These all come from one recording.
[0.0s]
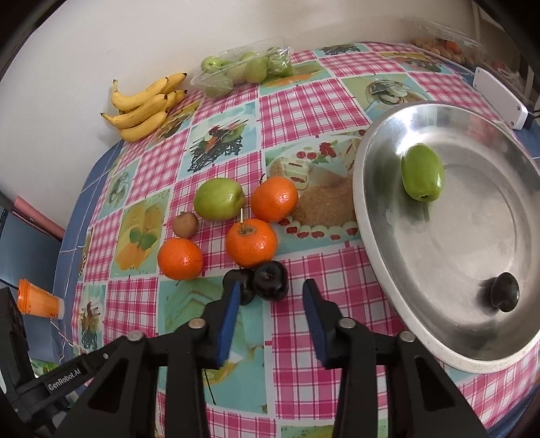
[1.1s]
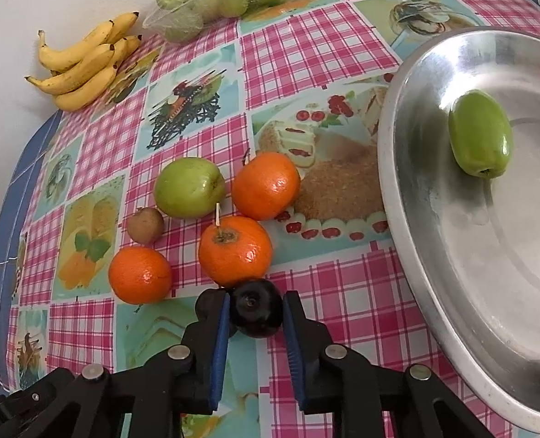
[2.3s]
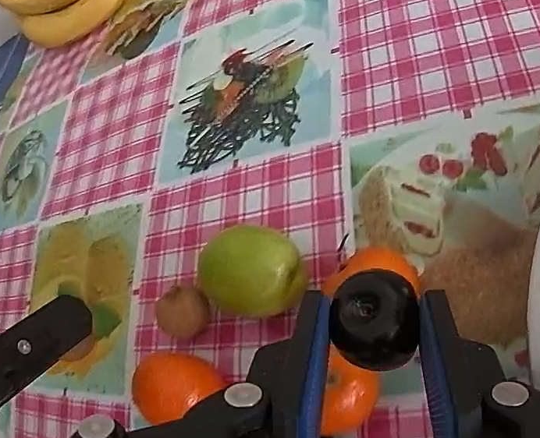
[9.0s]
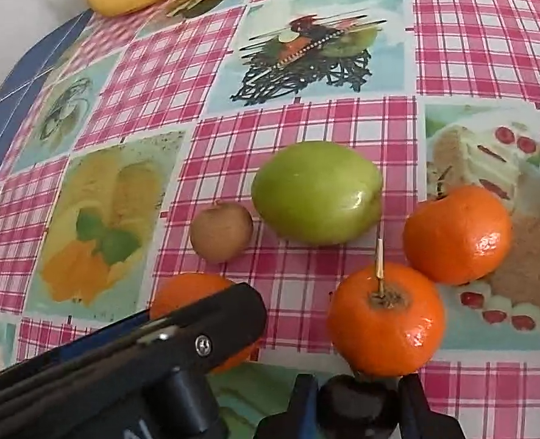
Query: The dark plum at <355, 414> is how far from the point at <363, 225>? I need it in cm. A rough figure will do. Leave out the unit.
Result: 6
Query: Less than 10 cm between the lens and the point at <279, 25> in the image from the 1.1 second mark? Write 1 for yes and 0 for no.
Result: 0
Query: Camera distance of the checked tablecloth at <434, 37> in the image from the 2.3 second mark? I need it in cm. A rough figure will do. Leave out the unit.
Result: 22
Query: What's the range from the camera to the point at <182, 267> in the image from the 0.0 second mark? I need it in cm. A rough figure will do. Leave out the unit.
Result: 15
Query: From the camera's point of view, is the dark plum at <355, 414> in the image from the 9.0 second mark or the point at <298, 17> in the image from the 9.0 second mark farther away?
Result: point at <298, 17> in the image from the 9.0 second mark
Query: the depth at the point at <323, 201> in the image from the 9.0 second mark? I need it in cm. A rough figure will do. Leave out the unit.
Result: 12
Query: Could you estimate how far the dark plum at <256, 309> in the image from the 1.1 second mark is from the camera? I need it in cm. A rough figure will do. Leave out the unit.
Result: 12
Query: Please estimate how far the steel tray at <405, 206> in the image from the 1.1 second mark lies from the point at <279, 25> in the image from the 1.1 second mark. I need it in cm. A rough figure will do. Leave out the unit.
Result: 24
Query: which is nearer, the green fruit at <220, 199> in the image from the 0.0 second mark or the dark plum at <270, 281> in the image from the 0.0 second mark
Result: dark plum
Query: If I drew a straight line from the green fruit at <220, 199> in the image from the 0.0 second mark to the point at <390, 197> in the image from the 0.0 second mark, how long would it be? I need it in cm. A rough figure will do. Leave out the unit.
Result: 14
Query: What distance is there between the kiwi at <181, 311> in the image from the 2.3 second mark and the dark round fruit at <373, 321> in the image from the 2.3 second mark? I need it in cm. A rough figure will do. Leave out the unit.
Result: 12
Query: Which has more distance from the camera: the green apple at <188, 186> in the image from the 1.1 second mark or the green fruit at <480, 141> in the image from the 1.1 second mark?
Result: green apple
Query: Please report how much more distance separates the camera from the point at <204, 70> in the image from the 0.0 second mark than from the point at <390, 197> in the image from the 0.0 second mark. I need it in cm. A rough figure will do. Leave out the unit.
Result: 16
